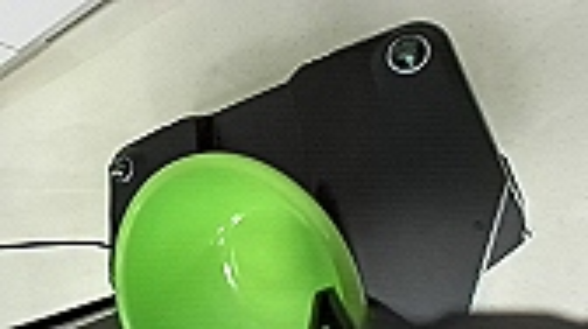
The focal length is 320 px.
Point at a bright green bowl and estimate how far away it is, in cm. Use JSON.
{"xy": [236, 250], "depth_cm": 17.4}
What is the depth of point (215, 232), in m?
0.174
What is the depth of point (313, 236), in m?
0.154
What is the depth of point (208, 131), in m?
0.596
